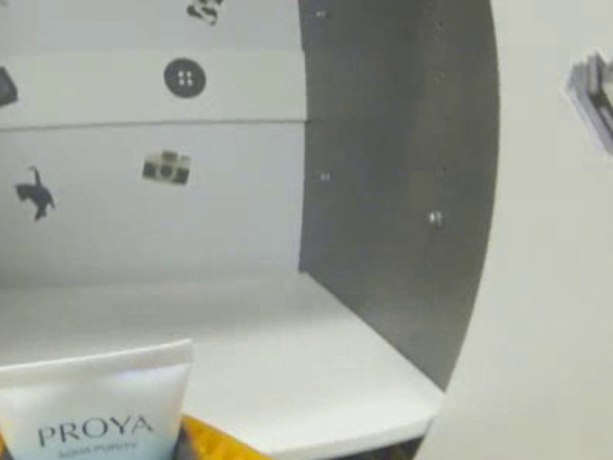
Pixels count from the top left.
Tell me how far into the scene the surface at (347, 274) sits, measured from the camera. A rough figure will do.
42cm

Tell me the distance between the surface at (332, 298) and the surface at (99, 140). A rough figure will do.
26cm

The surface at (477, 259) further away than the surface at (99, 140)? (yes/no)
no

What's the 3D distance the surface at (347, 274) to the surface at (477, 259)? A rough figure will do.
17cm

Find which of the surface at (84, 141) and the surface at (363, 446) lies farther from the camera.
the surface at (84, 141)

